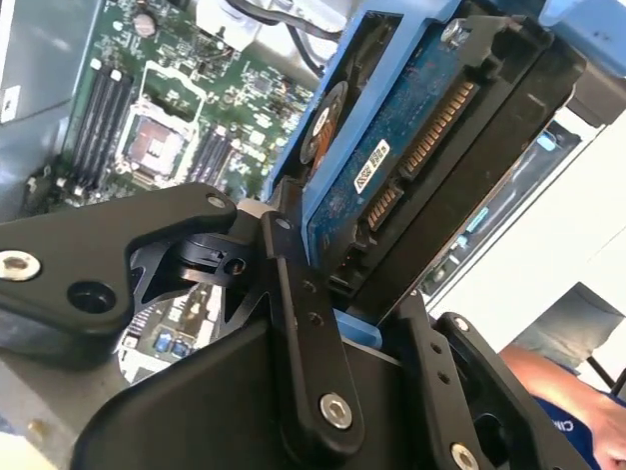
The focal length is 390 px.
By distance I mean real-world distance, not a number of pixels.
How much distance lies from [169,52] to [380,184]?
0.39 meters

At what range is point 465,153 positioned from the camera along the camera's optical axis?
87 millimetres

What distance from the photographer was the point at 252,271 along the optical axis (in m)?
0.11

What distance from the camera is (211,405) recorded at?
62 mm

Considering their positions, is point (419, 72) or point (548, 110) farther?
point (419, 72)

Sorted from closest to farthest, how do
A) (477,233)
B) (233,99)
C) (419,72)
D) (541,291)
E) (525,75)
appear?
(525,75), (419,72), (477,233), (233,99), (541,291)

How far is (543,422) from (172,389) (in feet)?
0.27

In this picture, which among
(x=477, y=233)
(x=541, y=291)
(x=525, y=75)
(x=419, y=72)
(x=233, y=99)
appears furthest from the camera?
(x=541, y=291)

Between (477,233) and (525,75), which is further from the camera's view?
(477,233)

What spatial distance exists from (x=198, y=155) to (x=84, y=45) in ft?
0.49

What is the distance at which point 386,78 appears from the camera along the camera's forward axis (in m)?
0.11

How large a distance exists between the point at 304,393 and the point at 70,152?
0.49 metres

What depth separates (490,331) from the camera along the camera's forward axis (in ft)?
2.10

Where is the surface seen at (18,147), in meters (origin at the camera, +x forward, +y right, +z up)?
(0.362, -0.272, 0.081)

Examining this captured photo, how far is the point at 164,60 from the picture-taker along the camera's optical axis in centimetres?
40.6

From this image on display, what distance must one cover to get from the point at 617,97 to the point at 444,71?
27.9 centimetres

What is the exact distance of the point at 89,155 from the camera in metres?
0.45

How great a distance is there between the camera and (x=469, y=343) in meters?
0.11

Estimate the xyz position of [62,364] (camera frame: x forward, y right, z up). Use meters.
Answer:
(0.061, -0.039, -0.020)

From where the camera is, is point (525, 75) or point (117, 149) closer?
point (525, 75)

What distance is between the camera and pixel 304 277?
92mm

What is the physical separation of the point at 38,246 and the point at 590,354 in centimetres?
133.5

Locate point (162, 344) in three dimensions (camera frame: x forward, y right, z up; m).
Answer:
(0.435, -0.167, -0.121)
